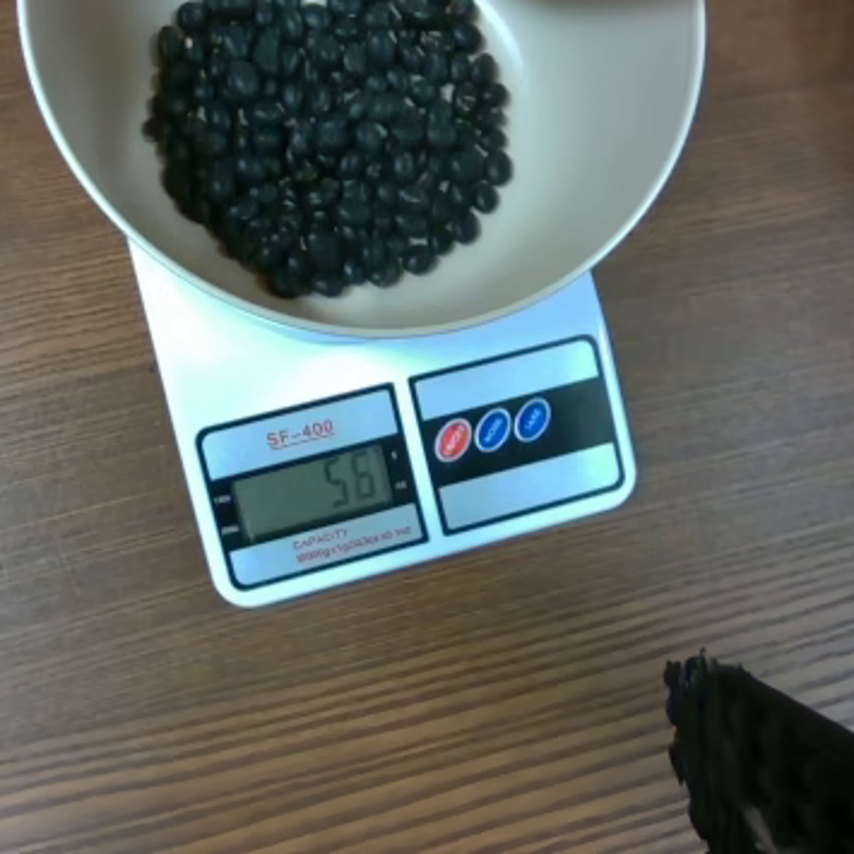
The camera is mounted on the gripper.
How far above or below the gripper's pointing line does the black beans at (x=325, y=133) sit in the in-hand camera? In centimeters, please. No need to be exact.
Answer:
up: 5 cm
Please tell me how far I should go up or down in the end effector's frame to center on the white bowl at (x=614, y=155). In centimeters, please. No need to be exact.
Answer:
up: 4 cm
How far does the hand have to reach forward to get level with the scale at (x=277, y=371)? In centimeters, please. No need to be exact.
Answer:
approximately 17 cm
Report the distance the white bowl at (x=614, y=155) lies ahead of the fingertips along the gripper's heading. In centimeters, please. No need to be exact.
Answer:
approximately 15 cm
